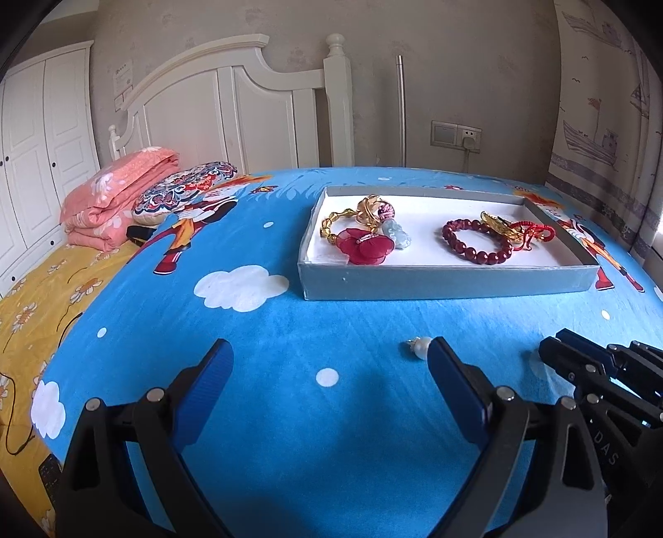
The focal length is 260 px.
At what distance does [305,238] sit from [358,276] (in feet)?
0.181

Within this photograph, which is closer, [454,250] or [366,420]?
[366,420]

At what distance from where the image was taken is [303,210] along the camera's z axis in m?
0.327

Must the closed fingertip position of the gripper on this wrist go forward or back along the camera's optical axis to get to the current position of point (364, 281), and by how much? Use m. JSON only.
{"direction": "forward", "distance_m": 0.040}

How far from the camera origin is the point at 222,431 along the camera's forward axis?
0.108 m

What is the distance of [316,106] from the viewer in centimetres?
72.4

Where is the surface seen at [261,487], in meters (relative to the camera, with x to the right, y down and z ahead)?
(-0.032, 0.100, 0.084)

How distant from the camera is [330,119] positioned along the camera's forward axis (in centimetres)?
71.2

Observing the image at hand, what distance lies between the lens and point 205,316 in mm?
179

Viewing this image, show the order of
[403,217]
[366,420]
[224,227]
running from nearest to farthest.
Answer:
[366,420]
[403,217]
[224,227]

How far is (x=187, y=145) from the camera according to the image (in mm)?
919

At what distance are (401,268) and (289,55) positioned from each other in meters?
0.927

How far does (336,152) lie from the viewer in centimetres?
77.2

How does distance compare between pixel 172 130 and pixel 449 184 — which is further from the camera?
pixel 172 130

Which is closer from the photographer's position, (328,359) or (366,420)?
(366,420)

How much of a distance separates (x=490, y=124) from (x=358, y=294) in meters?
0.825

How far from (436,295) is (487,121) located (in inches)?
31.23

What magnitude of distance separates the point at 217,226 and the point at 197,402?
0.919 ft

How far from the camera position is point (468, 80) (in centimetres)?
54.7

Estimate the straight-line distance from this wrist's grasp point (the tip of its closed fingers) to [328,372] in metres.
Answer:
0.023

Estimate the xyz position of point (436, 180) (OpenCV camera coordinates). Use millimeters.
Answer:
(195, -169, 421)

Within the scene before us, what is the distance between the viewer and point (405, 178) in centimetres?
43.1

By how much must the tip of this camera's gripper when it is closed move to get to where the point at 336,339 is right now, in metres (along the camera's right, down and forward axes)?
(0.004, 0.008, 0.026)

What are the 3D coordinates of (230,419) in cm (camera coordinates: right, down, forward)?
(-5.4, 7.9, 11.4)

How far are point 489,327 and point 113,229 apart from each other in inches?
42.28

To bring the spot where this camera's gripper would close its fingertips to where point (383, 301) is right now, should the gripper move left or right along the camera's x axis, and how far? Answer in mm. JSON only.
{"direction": "right", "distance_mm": 39}

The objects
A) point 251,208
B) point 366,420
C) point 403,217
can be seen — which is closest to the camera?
point 366,420
